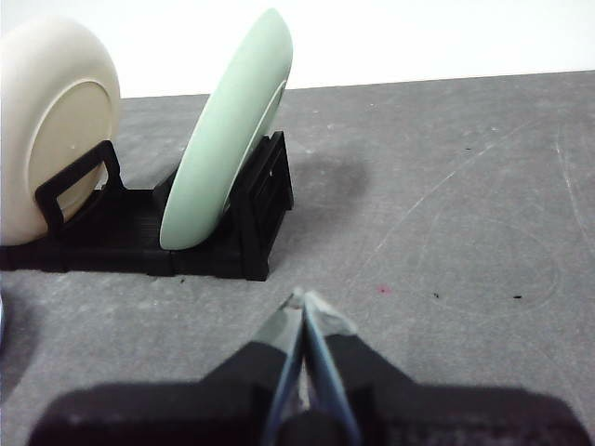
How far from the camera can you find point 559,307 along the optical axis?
0.276 m

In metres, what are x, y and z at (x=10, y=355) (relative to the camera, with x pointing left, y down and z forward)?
(0.204, 0.093, 0.291)

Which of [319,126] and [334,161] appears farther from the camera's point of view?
[319,126]

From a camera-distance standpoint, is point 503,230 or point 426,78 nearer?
point 503,230

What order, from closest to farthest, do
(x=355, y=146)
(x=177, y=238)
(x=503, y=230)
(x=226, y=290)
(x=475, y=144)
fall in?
1. (x=177, y=238)
2. (x=226, y=290)
3. (x=503, y=230)
4. (x=475, y=144)
5. (x=355, y=146)

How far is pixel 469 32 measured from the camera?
0.654 meters

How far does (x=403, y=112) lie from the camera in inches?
23.70

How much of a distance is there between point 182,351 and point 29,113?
0.196 meters

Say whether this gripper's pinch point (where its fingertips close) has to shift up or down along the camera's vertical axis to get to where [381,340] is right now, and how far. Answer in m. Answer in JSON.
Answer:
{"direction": "down", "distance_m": 0.051}

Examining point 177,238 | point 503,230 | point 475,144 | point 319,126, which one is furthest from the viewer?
point 319,126

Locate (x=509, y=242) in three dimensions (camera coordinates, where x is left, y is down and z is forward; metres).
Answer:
(-0.163, 0.017, 0.336)

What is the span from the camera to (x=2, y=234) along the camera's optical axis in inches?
12.71

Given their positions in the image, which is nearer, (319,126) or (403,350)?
(403,350)

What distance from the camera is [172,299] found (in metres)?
0.324

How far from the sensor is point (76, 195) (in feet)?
1.276

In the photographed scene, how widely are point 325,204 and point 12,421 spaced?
29.1 centimetres

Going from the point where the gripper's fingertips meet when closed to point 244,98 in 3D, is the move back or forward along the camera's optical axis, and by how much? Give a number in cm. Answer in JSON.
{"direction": "forward", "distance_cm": 11.7}

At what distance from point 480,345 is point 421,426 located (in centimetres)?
23.1

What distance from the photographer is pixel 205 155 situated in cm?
24.2

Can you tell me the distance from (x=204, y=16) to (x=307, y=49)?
18.2 cm

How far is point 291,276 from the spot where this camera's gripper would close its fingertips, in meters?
0.200

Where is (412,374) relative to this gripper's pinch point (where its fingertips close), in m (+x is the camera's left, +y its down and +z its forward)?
(-0.063, 0.064, 0.112)

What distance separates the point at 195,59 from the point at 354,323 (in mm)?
640

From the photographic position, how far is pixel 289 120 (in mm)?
628

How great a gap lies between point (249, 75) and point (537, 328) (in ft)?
0.778

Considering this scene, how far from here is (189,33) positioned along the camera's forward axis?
73.5 cm

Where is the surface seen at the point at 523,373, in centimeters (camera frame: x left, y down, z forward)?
(-12.4, 8.7, 23.9)
